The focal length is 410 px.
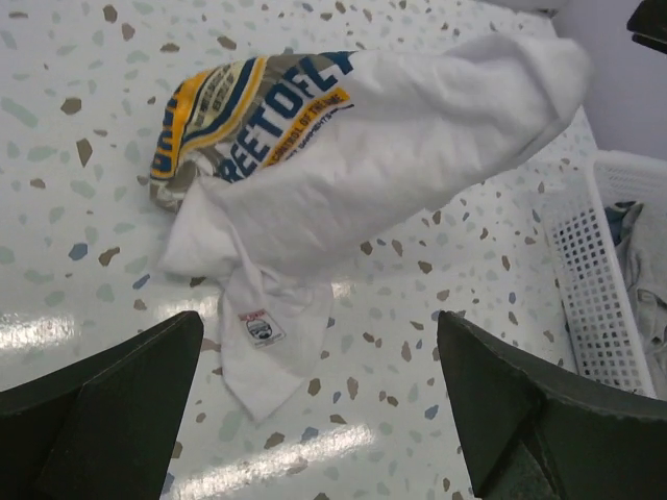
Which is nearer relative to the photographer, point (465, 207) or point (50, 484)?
point (50, 484)

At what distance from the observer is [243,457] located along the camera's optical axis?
1.102 ft

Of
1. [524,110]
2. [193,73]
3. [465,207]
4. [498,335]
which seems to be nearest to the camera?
[524,110]

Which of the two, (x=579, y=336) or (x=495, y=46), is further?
(x=579, y=336)

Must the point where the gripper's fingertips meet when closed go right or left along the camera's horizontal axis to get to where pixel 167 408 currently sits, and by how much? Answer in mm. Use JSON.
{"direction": "left", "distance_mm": 43}

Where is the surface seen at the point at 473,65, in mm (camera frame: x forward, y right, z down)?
(236, 78, -110)

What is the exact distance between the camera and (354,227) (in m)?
0.303

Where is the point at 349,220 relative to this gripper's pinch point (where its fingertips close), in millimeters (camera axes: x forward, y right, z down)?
(150, 15, -49)

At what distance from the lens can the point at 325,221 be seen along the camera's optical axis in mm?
303

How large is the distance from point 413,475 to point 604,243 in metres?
0.327

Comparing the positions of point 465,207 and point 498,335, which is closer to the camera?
point 498,335

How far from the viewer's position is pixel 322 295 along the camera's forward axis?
40.5 centimetres

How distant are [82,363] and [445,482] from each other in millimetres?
406

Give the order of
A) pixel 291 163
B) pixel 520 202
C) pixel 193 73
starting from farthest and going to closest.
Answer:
1. pixel 520 202
2. pixel 193 73
3. pixel 291 163

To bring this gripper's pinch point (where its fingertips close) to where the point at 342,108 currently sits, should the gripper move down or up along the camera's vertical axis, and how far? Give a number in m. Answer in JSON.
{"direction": "up", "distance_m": 0.121}

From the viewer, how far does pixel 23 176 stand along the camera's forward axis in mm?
327

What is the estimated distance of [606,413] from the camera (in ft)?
0.206

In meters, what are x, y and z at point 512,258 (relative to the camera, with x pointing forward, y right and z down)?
(0.529, 0.225, 0.007)

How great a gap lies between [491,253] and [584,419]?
48.0 centimetres

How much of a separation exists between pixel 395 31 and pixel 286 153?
0.368 m

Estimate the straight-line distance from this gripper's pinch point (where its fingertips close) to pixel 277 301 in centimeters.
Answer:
24.2

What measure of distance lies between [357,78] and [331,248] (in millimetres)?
127

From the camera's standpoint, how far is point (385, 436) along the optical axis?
39.1cm

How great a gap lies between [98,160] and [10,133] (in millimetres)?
65

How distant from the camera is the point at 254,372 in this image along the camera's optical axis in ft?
1.176

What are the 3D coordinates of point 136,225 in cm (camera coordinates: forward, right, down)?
(35.2, -17.8, -2.4)

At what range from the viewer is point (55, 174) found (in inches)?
13.26
